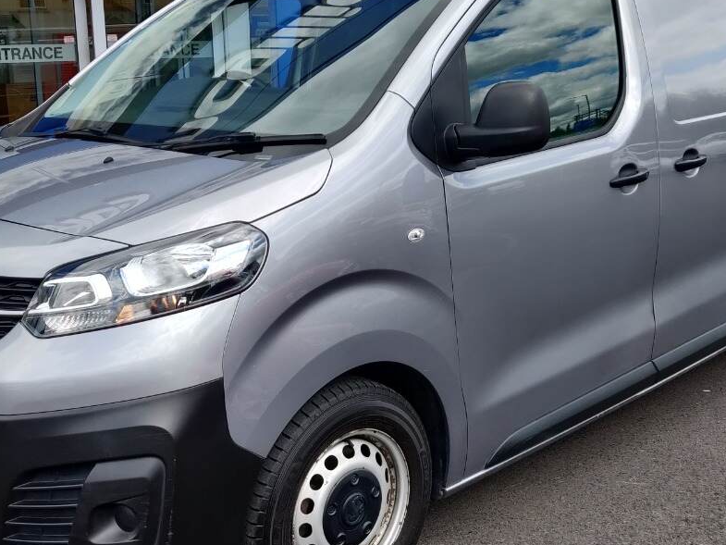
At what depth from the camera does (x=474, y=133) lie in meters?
2.71

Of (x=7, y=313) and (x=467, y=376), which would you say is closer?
(x=7, y=313)

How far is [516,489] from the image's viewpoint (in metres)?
3.56

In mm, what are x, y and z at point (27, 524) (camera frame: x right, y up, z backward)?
(-770, -576, -2244)

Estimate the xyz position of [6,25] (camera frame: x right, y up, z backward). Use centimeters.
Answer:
(-261, 180, -712)

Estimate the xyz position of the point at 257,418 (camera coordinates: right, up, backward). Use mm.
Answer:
(-248, -342, -2316)

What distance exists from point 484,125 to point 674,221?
1167 mm

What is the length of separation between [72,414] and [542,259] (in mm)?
1505

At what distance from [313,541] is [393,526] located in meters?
0.30

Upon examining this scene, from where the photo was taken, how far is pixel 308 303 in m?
2.43

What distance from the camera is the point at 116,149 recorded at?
2.85m

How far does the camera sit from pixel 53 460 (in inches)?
85.9

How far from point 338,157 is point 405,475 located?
2.99 ft

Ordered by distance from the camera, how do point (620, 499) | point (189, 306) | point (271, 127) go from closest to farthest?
point (189, 306) < point (271, 127) < point (620, 499)

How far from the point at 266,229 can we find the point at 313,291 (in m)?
0.21

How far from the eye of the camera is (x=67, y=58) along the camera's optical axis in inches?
291

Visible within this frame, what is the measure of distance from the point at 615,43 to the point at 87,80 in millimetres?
1907

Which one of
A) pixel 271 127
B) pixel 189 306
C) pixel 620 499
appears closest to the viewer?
pixel 189 306

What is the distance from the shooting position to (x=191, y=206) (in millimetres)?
2333

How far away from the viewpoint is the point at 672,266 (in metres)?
3.62

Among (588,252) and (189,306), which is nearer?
(189,306)

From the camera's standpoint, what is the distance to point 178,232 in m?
2.28

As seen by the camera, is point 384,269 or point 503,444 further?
point 503,444
